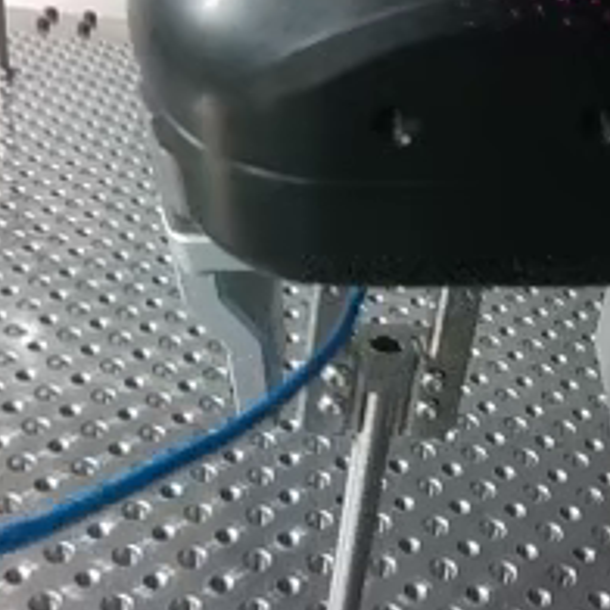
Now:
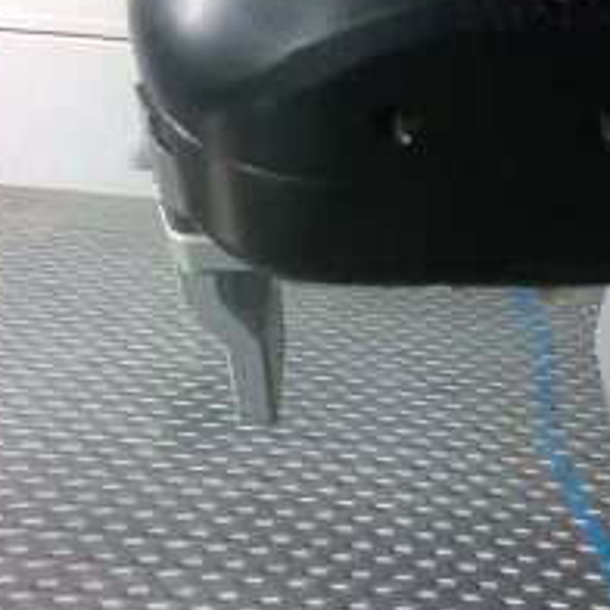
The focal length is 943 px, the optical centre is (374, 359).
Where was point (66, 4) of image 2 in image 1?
out of view
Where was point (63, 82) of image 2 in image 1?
out of view
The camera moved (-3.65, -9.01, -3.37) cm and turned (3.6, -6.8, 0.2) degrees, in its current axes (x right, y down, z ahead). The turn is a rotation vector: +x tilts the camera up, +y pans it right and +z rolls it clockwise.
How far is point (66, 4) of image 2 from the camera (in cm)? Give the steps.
Match in image 1: out of view, so can't triangulate
Estimated depth ≈ 121.1 cm
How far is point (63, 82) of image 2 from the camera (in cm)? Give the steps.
Match in image 1: out of view, so can't triangulate
Estimated depth ≈ 125.6 cm
